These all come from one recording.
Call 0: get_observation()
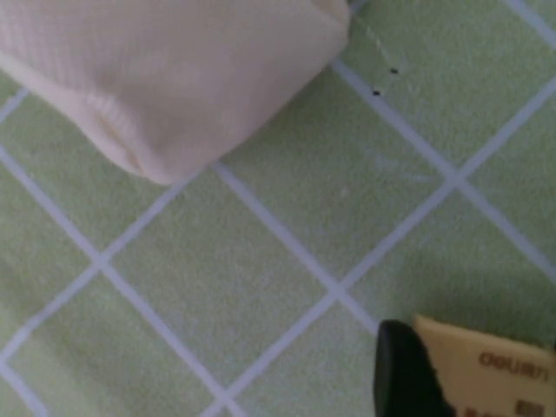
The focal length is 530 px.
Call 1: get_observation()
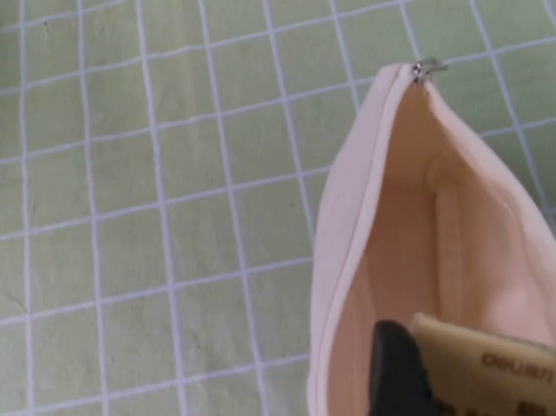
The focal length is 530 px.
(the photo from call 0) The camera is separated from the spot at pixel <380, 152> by 14.3 cm.
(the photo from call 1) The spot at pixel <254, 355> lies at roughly 27.8 cm from the camera.
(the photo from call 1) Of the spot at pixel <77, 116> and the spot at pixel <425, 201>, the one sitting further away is the spot at pixel <77, 116>.
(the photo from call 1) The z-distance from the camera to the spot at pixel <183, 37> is 35.0 cm.
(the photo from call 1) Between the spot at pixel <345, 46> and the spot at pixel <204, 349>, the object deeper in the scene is the spot at pixel <345, 46>.
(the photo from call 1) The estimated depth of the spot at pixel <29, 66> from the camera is 35.7 cm.
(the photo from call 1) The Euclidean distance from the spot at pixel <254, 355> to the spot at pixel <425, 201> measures 12.5 cm.
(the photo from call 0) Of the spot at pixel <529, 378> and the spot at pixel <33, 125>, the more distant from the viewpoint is the spot at pixel <33, 125>.
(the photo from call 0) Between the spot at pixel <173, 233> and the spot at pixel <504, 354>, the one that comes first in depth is the spot at pixel <504, 354>.
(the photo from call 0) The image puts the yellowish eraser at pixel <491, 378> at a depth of 12.6 cm.
